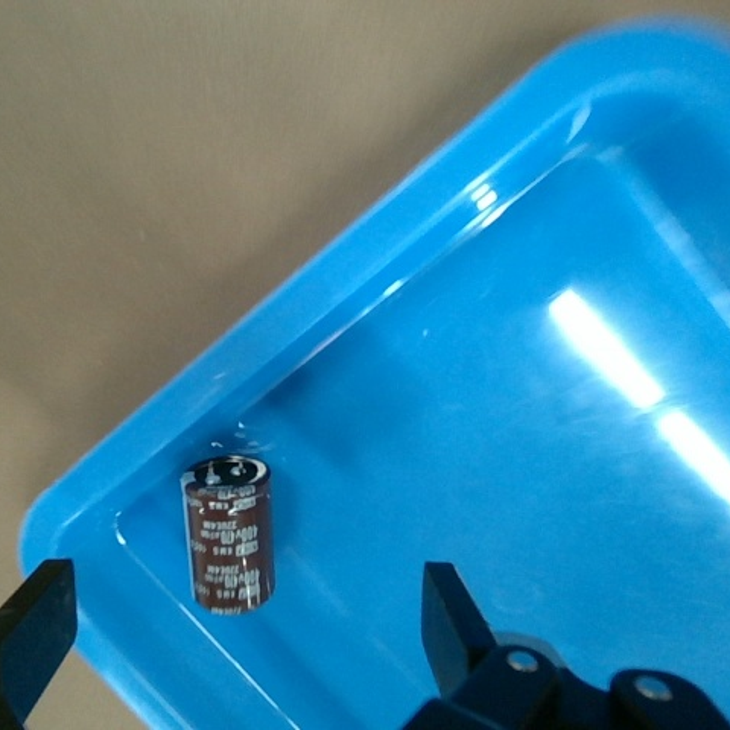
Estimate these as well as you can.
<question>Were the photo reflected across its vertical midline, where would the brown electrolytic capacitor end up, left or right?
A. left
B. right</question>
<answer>B</answer>
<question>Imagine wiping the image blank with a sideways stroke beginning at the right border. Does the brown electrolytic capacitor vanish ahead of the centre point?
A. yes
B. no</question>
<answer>B</answer>
